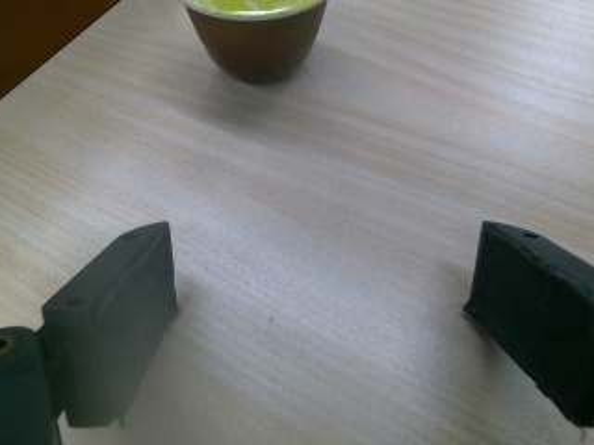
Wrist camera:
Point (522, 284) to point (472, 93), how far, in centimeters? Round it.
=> 9 centimeters
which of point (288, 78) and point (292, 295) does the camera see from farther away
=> Point (288, 78)
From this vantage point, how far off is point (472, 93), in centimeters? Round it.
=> 14 centimeters
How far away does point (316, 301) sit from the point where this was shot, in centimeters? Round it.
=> 11 centimeters
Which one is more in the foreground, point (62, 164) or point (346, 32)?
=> Point (62, 164)
